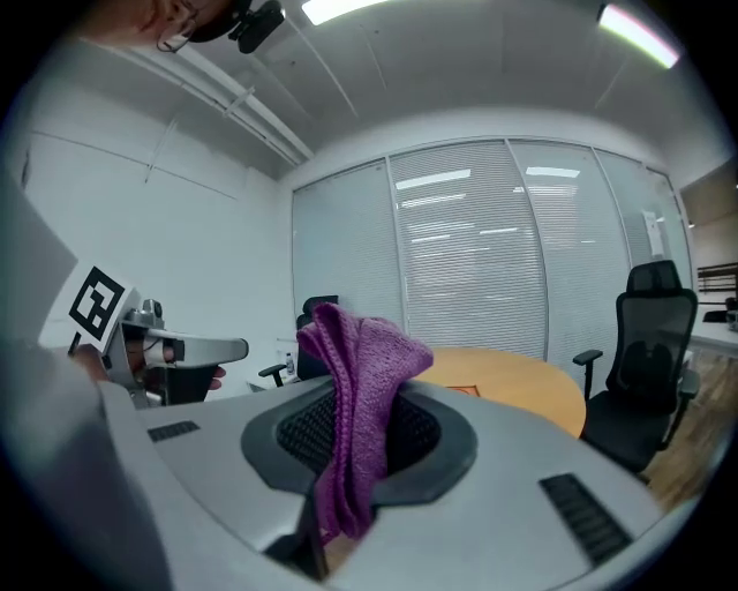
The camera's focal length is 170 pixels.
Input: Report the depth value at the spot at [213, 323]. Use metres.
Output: 1.18
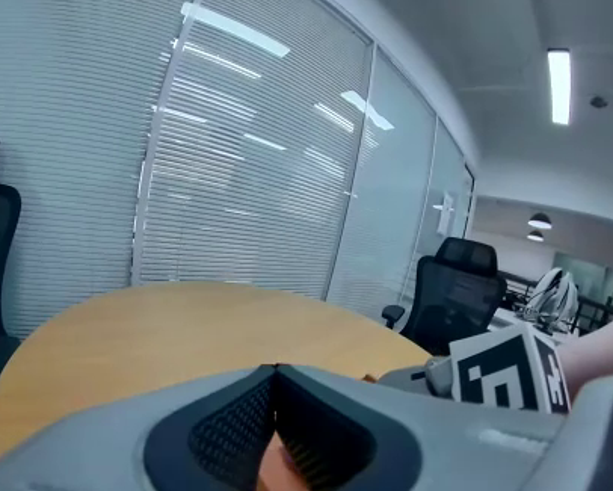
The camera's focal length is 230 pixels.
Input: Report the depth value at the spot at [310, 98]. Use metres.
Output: 1.14
